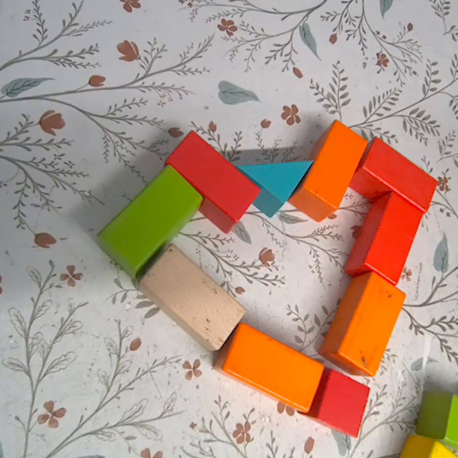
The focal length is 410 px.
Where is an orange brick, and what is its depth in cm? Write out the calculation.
Pixel: (359, 335)
Edges: (345, 369), (383, 279)
Span in the image = √((383 - 345)² + (369 - 279)²) = 98 px
Physical span ≈ 6.2 cm
Depth = focal length · physical span / span in the image = 410 · 6.2 / 98 = 25.9 cm
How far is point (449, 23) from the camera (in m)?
0.39
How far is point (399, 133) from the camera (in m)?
0.35
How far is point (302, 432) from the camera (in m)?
0.27
